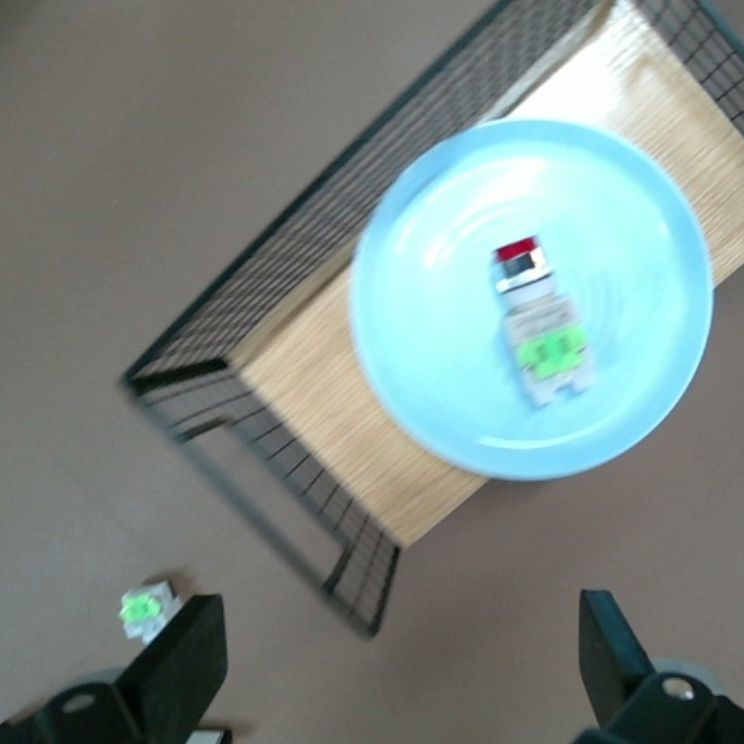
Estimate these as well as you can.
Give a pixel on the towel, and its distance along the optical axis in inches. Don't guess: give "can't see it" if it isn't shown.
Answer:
can't see it
